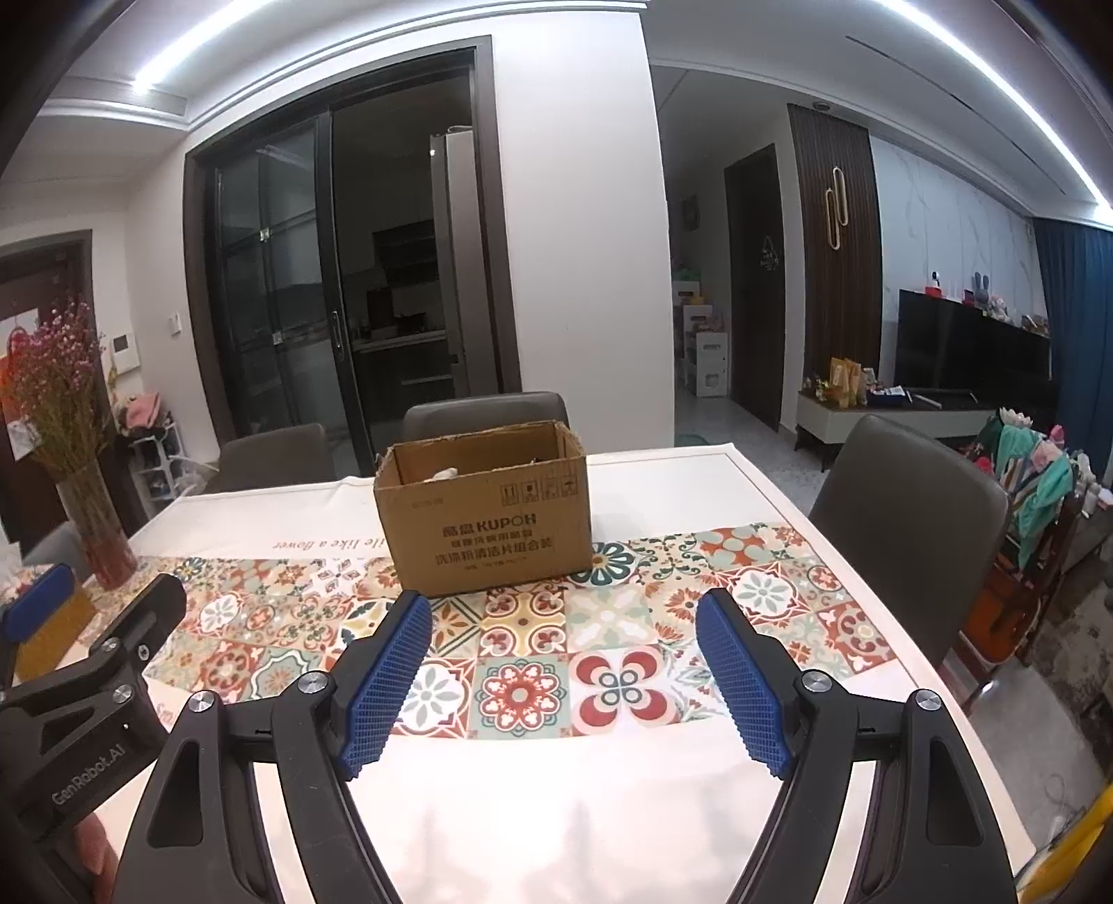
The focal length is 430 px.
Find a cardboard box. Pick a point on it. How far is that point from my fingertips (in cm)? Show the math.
Where the fingertips would meet: at (567, 597), depth ≈ 12.9 cm
Cardboard box: at (508, 522), depth ≈ 46.0 cm
Forward = object depth - fingertip depth = 46.0 - 12.9 = 33.1 cm
Right of the fingertips ≈ -6.1 cm
Down from the fingertips ≈ 1.0 cm
Straight-line distance = sqrt(forward^2 + right^2 + down^2) = sqrt(33.1^2 + (-6.1)^2 + 1.0^2) = 33.7 cm
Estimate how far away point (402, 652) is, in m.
0.095
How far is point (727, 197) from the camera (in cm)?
286.9
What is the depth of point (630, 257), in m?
1.402
